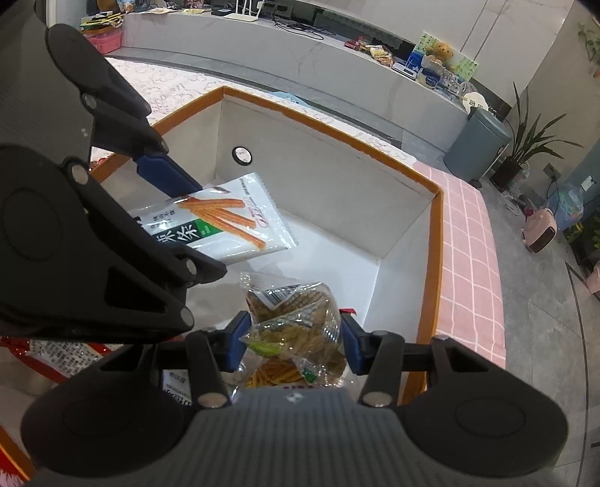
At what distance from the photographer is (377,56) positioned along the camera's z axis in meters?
1.238

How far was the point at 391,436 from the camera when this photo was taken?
0.145 ft

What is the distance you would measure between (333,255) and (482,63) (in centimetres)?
175.4

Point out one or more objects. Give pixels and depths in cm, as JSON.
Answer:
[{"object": "pink checked cloth", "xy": [473, 262], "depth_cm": 34.6}]

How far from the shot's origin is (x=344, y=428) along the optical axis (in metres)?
0.047

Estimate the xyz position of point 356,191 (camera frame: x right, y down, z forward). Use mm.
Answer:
(55, -55, 244)

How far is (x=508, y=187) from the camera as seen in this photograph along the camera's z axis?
1422 millimetres

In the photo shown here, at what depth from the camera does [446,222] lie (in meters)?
0.377

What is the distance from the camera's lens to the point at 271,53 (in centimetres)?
132.1

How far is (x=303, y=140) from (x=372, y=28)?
5.539ft

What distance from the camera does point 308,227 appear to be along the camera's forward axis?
0.292m

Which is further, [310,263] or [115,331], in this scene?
[310,263]

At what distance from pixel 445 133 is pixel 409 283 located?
5.069ft

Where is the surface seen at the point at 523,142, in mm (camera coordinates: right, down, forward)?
(1413, -686, 1213)

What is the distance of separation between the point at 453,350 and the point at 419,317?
0.257 ft

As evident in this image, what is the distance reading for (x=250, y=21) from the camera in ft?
3.935

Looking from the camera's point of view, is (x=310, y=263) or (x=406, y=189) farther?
(x=310, y=263)

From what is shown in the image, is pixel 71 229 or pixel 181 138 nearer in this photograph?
pixel 71 229
